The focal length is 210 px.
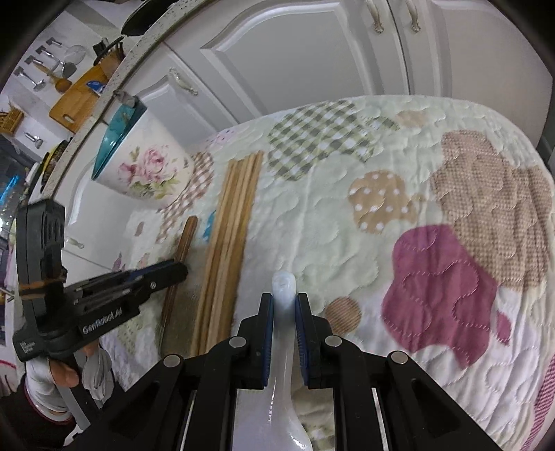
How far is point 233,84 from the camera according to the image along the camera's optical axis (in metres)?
0.389

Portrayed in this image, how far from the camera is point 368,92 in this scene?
0.346 metres

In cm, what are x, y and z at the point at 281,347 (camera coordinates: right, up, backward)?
(0.1, -5.8, -11.3)

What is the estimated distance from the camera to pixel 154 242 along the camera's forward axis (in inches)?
9.70

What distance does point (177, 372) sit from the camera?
0.060m

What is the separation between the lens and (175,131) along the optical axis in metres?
0.565

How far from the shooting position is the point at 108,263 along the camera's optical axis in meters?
0.587

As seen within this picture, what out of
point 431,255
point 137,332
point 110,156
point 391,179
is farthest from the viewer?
point 137,332

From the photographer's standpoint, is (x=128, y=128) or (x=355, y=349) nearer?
(x=355, y=349)

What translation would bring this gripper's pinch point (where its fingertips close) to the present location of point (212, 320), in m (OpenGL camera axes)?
(-0.052, -0.020, -0.021)

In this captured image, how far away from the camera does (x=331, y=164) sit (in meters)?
0.159

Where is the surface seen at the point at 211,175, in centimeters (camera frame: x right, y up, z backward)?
(-8.1, 8.4, -23.5)

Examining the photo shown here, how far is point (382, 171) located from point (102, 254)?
83.1 centimetres

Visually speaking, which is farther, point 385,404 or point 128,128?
point 128,128

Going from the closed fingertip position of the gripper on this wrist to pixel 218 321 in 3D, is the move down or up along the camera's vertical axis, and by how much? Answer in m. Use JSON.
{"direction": "down", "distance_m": 0.020}

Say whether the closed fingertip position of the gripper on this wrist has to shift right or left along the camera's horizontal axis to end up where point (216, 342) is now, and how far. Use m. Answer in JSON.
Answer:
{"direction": "left", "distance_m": 0.048}

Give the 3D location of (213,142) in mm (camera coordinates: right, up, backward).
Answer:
(-96, 149, -271)

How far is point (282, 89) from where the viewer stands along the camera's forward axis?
1.281ft

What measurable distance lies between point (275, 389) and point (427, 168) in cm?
17.9

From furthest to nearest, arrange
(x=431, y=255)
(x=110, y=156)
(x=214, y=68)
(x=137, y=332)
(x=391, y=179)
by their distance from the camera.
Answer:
(x=214, y=68) → (x=137, y=332) → (x=110, y=156) → (x=391, y=179) → (x=431, y=255)

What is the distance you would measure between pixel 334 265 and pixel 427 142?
0.124m

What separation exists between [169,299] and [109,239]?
0.649 meters

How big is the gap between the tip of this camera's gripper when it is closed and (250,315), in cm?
2.7

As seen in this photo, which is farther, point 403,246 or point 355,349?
point 403,246

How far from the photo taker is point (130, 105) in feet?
0.531

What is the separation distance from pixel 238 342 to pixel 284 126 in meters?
0.213

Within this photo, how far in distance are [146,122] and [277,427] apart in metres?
0.312
